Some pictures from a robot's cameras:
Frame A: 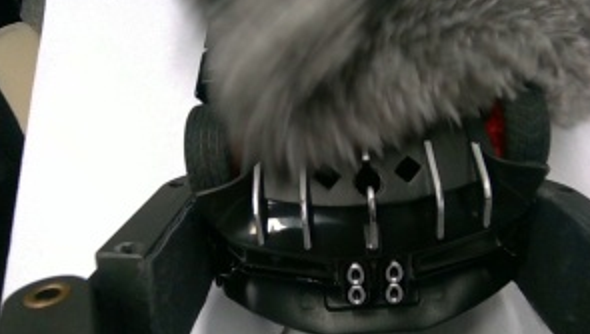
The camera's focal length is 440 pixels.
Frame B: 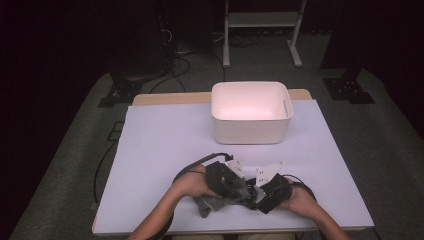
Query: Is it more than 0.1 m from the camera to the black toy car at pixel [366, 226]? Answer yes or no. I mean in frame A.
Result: No.
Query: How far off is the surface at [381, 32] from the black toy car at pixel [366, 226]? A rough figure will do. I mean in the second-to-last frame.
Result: 0.03 m.
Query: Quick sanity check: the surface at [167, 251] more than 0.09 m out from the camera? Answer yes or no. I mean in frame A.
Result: No.
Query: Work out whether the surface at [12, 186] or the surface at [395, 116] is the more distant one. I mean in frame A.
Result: The surface at [12, 186].
